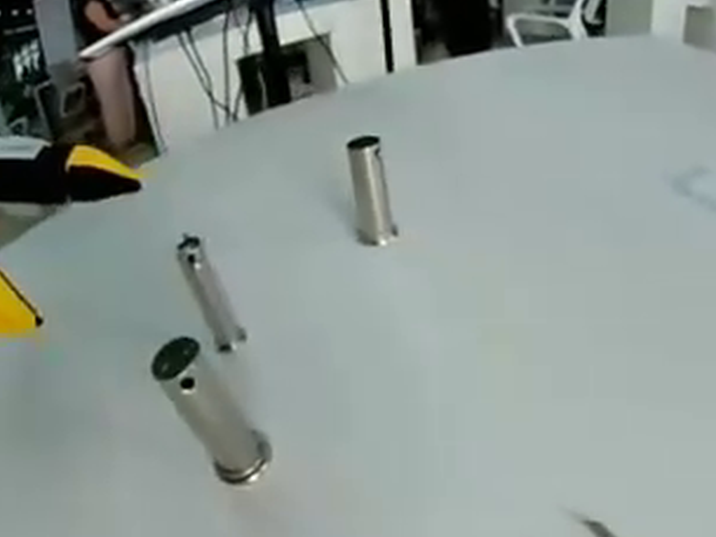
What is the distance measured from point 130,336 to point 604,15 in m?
3.516

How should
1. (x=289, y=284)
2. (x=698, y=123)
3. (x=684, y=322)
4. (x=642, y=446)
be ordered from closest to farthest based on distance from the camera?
(x=642, y=446)
(x=684, y=322)
(x=289, y=284)
(x=698, y=123)

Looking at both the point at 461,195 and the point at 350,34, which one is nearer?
the point at 461,195

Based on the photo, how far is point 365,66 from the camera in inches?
80.11

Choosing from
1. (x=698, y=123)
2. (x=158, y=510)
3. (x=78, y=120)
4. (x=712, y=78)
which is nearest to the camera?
(x=158, y=510)

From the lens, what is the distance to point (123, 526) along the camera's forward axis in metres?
0.179

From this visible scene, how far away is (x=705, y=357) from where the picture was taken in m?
0.185

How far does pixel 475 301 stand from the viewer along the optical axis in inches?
9.71

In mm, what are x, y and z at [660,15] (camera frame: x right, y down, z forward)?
(1781, -1717, 2458)

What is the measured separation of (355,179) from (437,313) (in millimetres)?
93

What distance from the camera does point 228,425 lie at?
0.570 ft

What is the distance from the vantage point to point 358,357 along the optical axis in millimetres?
231

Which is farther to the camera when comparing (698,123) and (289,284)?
(698,123)

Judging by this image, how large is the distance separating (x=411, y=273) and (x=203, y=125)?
185.2 cm

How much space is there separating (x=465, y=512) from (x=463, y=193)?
0.761 feet

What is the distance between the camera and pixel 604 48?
2.278 ft

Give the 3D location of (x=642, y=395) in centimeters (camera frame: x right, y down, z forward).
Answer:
(11.8, 5.2, 17.9)

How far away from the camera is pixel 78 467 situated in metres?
0.210

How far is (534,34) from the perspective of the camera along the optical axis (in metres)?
2.284

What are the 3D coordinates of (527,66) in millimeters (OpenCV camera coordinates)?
(211, -279, 606)

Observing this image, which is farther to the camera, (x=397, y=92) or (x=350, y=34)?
(x=350, y=34)

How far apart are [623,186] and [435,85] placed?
31.6 cm

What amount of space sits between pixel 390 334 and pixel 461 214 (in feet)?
0.373
